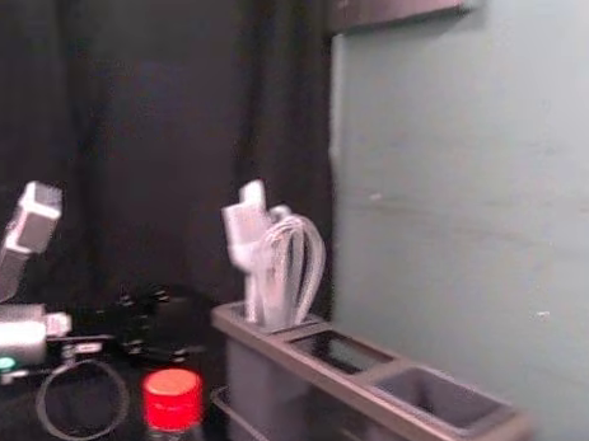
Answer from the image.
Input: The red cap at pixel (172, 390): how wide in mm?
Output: Approx. 30 mm.
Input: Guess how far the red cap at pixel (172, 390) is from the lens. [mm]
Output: Approx. 262 mm.
